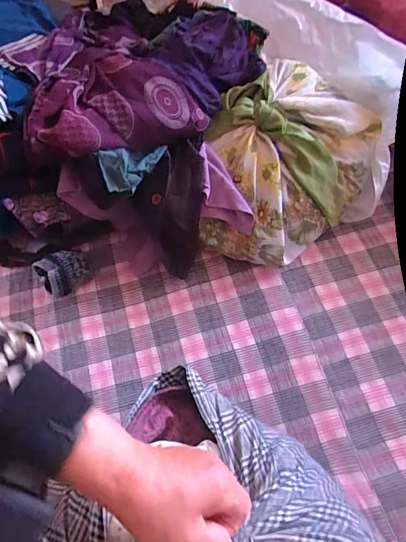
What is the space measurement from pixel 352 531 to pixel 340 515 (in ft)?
0.052

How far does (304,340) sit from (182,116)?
0.391m

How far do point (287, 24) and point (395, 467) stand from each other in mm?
730

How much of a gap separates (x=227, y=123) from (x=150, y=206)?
0.603 ft

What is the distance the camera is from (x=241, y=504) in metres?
0.303

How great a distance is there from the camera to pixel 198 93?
0.644 m

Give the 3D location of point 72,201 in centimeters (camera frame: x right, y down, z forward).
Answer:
(-20.6, -11.0, 62.9)

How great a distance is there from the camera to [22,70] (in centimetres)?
64.7

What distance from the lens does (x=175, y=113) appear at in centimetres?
60.2

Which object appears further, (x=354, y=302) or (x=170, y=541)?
(x=354, y=302)

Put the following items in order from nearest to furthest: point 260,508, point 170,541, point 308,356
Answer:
point 170,541, point 260,508, point 308,356

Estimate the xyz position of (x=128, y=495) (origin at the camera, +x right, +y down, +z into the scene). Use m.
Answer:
(-0.049, 0.148, 0.262)

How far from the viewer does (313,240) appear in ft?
2.221

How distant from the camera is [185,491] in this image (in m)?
0.277

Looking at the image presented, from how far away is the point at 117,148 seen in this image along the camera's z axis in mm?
583

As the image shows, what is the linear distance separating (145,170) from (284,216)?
229mm

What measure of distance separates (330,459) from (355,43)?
27.85 inches

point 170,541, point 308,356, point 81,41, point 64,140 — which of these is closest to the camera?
point 170,541

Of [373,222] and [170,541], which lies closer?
[170,541]

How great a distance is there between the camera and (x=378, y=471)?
21.08 inches

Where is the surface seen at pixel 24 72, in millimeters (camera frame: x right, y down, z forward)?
(-289, -323, 645)

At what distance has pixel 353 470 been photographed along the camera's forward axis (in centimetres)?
53.8

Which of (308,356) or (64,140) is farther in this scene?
(308,356)
